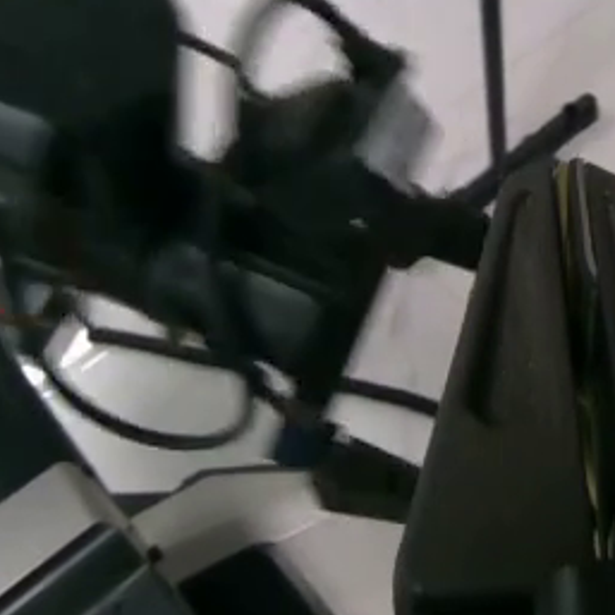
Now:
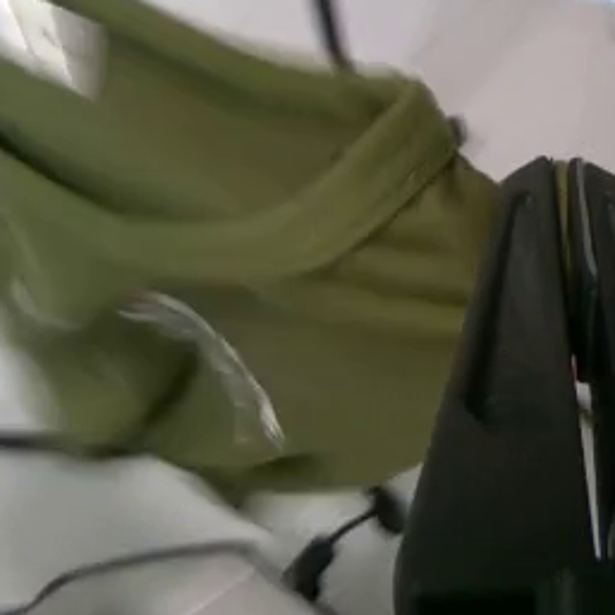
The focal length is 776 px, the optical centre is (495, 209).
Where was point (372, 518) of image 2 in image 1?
hidden
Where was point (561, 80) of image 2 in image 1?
out of view
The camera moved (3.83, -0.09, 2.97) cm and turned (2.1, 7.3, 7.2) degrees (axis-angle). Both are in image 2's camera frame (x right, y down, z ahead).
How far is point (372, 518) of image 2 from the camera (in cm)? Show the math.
Match in image 1: hidden, so can't triangulate
Depth by eye ≈ 88.5 cm
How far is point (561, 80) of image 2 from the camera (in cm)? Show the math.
Match in image 1: out of view, so can't triangulate
Depth by eye ≈ 126.5 cm
